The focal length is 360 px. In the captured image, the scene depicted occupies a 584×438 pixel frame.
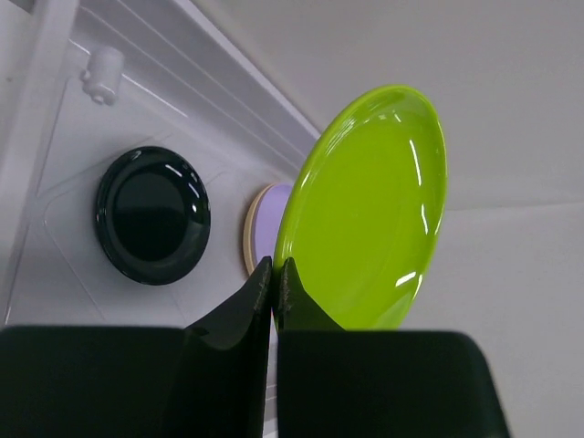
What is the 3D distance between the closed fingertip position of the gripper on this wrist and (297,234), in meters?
0.01

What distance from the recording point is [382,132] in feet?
0.60

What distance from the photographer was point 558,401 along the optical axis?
693 millimetres

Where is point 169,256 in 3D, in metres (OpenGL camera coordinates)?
(-0.137, -0.038, -0.399)

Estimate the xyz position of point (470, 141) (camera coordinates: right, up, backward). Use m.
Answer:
(0.270, 0.122, -0.538)

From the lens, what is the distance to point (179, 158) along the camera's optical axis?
410 mm

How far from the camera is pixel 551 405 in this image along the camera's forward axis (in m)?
0.70

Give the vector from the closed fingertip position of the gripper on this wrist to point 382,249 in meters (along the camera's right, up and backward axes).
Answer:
(0.061, 0.000, -0.067)

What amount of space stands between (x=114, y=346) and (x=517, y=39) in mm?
422

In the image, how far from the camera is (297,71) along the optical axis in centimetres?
41.3

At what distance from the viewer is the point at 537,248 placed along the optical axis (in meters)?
0.77

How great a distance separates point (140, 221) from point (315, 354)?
0.37 metres

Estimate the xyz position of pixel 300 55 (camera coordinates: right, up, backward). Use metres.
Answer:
(0.009, 0.180, -0.384)

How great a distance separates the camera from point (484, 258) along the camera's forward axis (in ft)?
2.67

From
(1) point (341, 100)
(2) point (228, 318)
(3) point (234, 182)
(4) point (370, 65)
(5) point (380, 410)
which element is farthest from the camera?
(3) point (234, 182)

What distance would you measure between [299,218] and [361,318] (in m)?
0.09

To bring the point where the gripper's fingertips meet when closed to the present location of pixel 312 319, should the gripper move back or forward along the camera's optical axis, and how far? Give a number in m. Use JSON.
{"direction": "back", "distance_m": 0.066}

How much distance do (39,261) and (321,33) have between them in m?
0.33

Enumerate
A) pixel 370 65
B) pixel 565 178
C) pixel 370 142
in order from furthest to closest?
pixel 565 178 > pixel 370 65 > pixel 370 142

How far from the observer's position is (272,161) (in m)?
0.58

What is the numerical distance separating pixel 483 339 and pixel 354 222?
0.75 metres

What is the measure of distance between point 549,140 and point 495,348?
1.542 ft

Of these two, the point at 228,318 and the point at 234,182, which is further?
the point at 234,182

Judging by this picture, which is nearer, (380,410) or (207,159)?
(380,410)

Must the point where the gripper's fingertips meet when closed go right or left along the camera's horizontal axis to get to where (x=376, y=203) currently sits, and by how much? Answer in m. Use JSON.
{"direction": "right", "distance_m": 0.053}

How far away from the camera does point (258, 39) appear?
0.37 m
